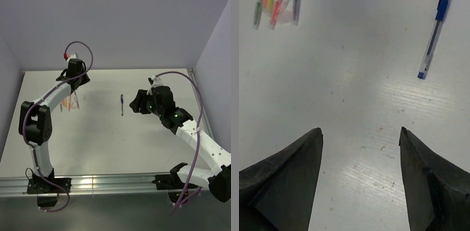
(1) Would moving the gripper 10 centimetres in its pointing direction leave it still before the pale sheen seen at column 407, row 87? Return a boolean.
Solution: True
(2) Which way must you shift to be aligned with the pale sheen seen at column 407, row 87: left or right?
Solution: Right
